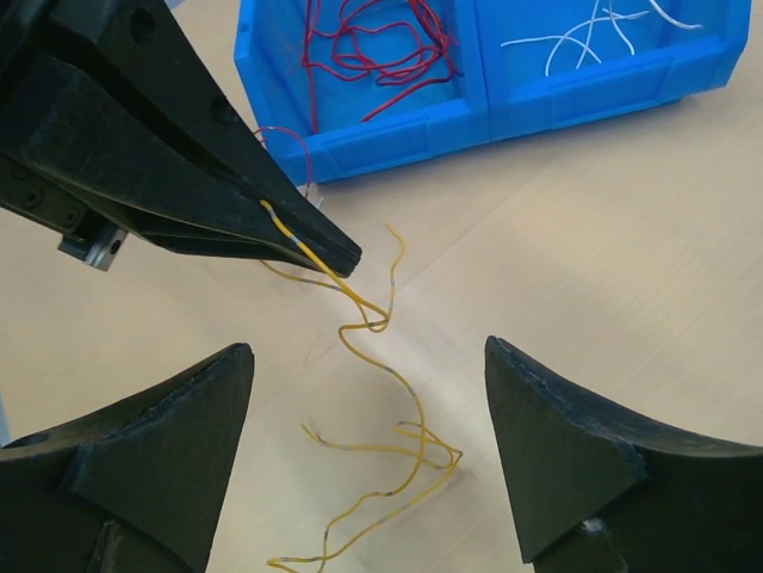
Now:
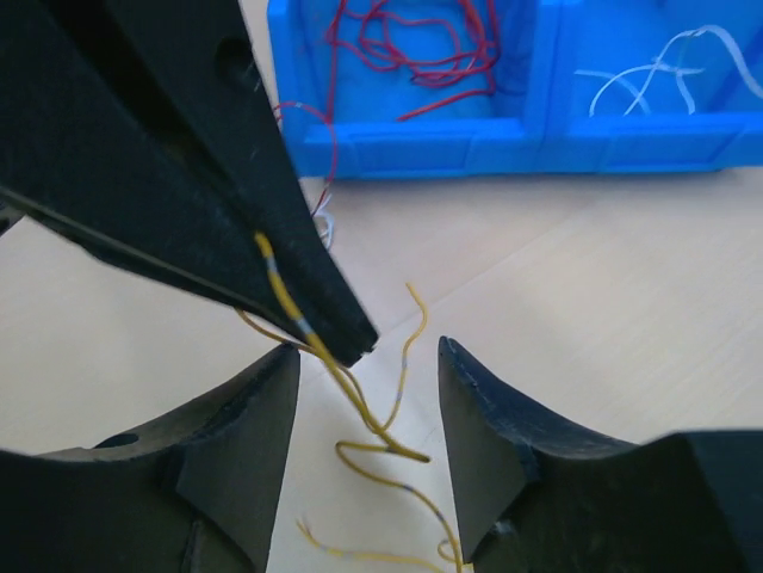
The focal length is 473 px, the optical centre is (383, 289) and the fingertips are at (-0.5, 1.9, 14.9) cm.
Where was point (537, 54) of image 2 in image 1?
[462, 36]
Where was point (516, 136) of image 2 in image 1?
[465, 113]
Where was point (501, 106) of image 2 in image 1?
[459, 88]
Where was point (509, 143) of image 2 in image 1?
[461, 121]
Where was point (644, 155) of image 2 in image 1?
[588, 104]
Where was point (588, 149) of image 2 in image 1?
[535, 110]
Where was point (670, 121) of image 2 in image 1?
[602, 69]
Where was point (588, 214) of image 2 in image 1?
[554, 167]
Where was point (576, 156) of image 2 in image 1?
[527, 119]
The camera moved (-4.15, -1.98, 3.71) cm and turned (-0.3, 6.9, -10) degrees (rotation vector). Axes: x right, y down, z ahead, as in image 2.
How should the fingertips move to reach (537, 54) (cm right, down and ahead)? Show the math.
Match in image 1: (462, 36)
Lens distortion: small
Corrected for the turn = (462, 36) rotated by (0.3, -6.9, 10) degrees = (447, 50)
Parallax in x = 447 - 537 = -90 px
Pixels from centre = 447 - 383 = 64 px
Depth = (focal length * move right - pixels from centre * move ahead) / parallax = (473 * (-4.15) - 64 * 3.71) / (-90) = (-1962.95 - 237.44) / (-90) = -2200.39 / (-90) = 24.4 cm
Right of the camera: about 8.0 cm
Down from the camera: about -12.3 cm
Offset = (right, down, depth) - fingertips = (8.0, -12.3, 24.4) - (-0.5, 1.9, 14.9) = (8.5, -14.2, 9.5) cm
Between the fingers? no
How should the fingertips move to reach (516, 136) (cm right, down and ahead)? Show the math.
Match in image 1: (465, 113)
Lens distortion: small
Corrected for the turn = (465, 113) rotated by (0.3, -6.9, 10) degrees = (437, 125)
Parallax in x = 437 - 516 = -79 px
Pixels from centre = 437 - 383 = 54 px
Depth = (focal length * move right - pixels from centre * move ahead) / parallax = (473 * (-4.15) - 54 * 3.71) / (-79) = (-1962.95 - 200.34) / (-79) = -2163.29 / (-79) = 27.4 cm
Right of the camera = (x - centre x) * depth / focal length = (516 - 383) * 27.4 / 473 = 7.7 cm
Down from the camera = (y - centre y) * depth / focal length = (136 - 289) * 27.4 / 473 = -8.9 cm
Offset = (right, down, depth) - fingertips = (7.7, -8.9, 27.4) - (-0.5, 1.9, 14.9) = (8.2, -10.8, 12.5) cm
Between the fingers? no
